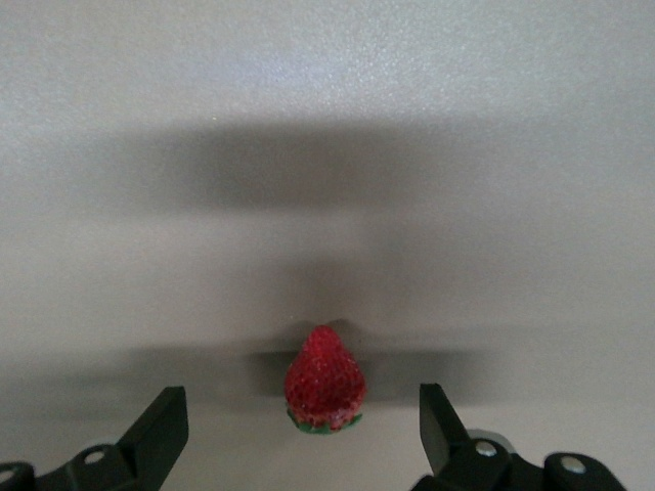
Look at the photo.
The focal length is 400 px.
Depth to the point at (251, 95), please.
A: 24 centimeters
B: 13 centimeters
-> B
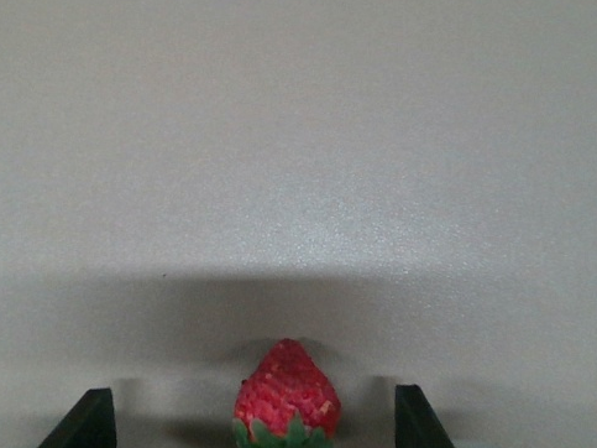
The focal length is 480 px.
Depth to the point at (24, 12), please.
A: 18 centimeters
B: 70 centimeters
C: 138 centimeters
D: 36 centimeters
-> A
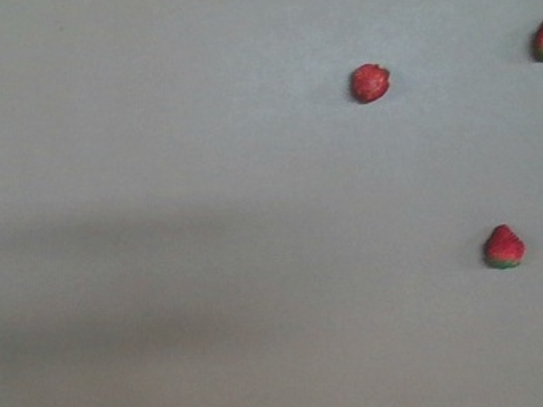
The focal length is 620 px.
Depth to the point at (90, 233), please.
A: 57 centimeters
B: 496 centimeters
C: 241 centimeters
D: 117 centimeters
-> A
